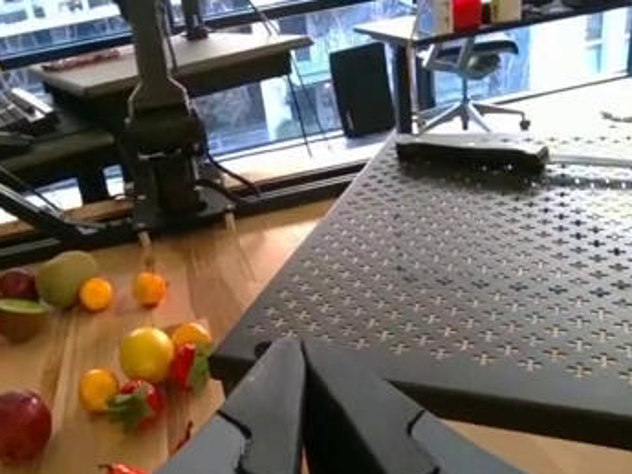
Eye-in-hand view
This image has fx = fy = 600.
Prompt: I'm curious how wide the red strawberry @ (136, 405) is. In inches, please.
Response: The red strawberry @ (136, 405): about 1.2 inches.

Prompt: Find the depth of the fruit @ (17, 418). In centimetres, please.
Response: About 39.9 centimetres.

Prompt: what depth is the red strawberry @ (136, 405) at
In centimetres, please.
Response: Somewhere near 41.7 centimetres.

